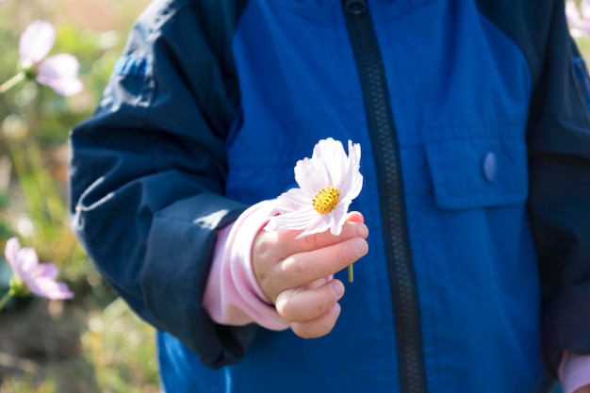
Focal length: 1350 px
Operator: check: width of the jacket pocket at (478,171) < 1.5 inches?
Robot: No
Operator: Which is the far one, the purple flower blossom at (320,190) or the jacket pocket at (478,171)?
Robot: The jacket pocket
